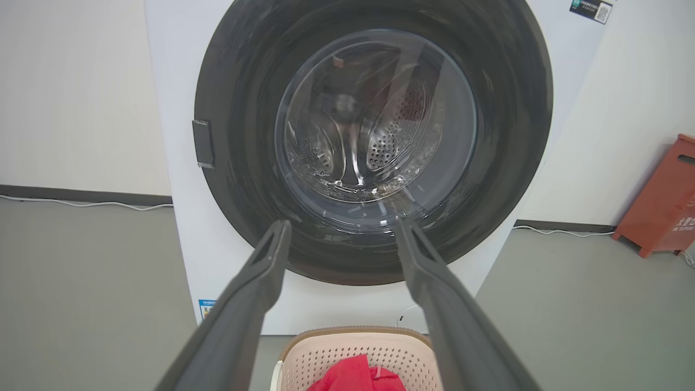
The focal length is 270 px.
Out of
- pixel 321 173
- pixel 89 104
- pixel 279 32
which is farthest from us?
pixel 89 104

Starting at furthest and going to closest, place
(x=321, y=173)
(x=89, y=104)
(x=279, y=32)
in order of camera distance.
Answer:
(x=89, y=104) > (x=321, y=173) > (x=279, y=32)

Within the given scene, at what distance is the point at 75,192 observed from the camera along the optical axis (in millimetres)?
947

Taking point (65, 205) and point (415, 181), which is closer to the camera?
point (415, 181)

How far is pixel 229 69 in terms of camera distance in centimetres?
30.1

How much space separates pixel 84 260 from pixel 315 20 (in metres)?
0.893

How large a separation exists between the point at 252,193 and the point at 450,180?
306 mm

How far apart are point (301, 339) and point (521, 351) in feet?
1.830

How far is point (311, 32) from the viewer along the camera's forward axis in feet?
0.983

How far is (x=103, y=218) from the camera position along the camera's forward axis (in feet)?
2.848

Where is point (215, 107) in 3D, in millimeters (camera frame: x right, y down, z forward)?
(-158, -98, 319)

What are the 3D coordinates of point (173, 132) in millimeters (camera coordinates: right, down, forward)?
(-230, -74, 349)

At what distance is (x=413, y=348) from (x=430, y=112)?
42.2 cm

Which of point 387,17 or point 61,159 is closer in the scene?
point 387,17

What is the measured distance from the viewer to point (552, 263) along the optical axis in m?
0.942

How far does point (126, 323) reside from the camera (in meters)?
0.561

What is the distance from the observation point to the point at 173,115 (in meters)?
0.339

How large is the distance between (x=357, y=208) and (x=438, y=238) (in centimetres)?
14.3

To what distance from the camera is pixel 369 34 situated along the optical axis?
1.032 ft

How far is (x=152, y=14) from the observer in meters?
0.289

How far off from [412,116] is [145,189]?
1.014 metres

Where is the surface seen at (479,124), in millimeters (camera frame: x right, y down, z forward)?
(189, -89, 367)
